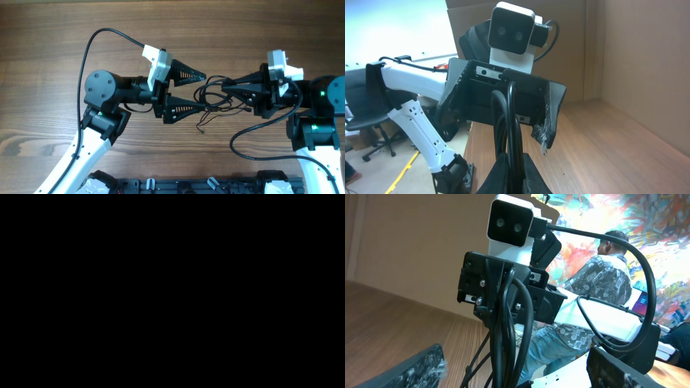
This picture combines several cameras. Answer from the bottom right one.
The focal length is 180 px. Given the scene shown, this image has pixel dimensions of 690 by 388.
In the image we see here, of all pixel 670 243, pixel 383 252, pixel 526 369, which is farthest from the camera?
pixel 670 243

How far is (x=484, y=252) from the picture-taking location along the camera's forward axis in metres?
0.827

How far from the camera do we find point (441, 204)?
0.743 m

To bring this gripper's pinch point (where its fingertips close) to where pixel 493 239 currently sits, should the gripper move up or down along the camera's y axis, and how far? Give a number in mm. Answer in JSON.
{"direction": "up", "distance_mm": 88}

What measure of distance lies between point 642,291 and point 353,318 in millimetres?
2937

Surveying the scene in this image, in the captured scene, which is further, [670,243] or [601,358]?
[670,243]

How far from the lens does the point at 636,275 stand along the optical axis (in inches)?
94.21

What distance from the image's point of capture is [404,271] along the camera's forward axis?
81.6cm

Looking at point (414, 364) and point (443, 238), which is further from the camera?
point (443, 238)

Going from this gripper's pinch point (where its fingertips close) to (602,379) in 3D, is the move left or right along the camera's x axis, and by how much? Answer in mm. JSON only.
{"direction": "right", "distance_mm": 40}

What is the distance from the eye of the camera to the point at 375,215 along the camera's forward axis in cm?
72.8

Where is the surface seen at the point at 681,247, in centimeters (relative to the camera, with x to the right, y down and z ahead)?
(218.4, -59.2, 230.5)

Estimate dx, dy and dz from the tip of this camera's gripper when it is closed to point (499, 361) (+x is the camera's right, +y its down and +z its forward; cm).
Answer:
(-1.1, 1.1, 1.6)

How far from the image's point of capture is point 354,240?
2.459 feet

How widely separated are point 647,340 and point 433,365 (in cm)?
38.9

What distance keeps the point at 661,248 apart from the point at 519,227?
9.497 feet

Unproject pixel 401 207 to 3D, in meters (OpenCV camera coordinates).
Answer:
(-0.491, -0.354, 0.729)

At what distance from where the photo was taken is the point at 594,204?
6.874 ft

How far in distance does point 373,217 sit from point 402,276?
0.873 feet

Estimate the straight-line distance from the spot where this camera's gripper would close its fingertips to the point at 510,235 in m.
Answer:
0.126

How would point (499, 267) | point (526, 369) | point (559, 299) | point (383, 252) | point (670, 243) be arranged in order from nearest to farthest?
1. point (499, 267)
2. point (559, 299)
3. point (383, 252)
4. point (526, 369)
5. point (670, 243)

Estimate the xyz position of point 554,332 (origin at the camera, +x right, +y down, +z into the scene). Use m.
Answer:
(0.244, 0.271, 1.144)

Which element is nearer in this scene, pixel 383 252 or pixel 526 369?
pixel 383 252

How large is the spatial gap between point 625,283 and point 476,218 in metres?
0.914

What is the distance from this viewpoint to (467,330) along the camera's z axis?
2.682 ft

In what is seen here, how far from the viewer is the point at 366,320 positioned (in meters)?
0.622

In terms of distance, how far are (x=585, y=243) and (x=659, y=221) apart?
0.999 metres
